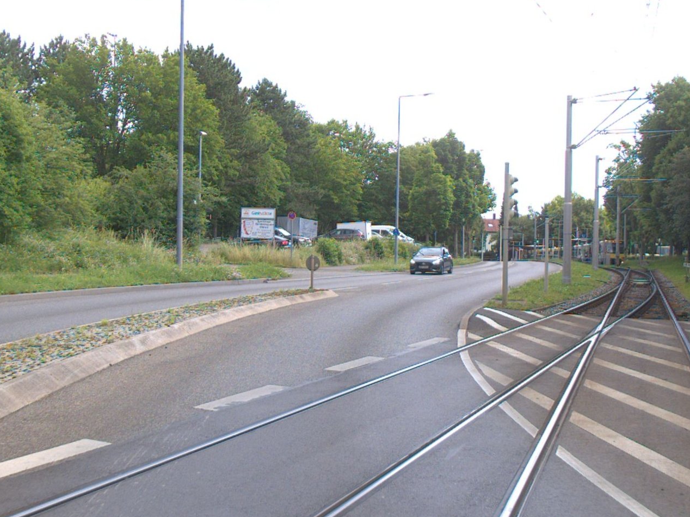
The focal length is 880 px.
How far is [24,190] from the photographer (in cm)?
2810

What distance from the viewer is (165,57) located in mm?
63450

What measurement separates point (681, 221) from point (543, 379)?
217 feet

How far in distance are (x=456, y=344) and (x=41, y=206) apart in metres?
22.2

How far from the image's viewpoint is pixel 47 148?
31.3 meters

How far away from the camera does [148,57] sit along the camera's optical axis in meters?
63.4

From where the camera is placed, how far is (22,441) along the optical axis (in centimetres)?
633

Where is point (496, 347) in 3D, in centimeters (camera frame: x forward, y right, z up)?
(1360, 232, -130)

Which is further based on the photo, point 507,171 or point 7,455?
point 507,171

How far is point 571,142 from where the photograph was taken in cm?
3469

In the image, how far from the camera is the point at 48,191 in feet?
103

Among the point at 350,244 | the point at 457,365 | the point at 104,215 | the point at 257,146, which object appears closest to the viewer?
the point at 457,365

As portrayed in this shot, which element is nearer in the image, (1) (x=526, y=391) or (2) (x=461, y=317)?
(1) (x=526, y=391)

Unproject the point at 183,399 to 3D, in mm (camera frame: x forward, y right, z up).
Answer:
(8242, -1516, -1261)

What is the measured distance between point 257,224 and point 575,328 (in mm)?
34968

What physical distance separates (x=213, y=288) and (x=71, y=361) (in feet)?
56.3

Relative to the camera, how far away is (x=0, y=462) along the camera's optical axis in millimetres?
5757

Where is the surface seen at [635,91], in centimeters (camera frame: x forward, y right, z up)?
(3346, 1098, 605)

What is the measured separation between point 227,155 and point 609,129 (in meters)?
40.4

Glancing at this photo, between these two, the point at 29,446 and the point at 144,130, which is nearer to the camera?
the point at 29,446

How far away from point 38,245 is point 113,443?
943 inches

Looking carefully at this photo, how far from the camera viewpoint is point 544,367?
37.8 feet

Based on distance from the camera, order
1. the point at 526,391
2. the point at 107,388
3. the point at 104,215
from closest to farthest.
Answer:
the point at 107,388 → the point at 526,391 → the point at 104,215
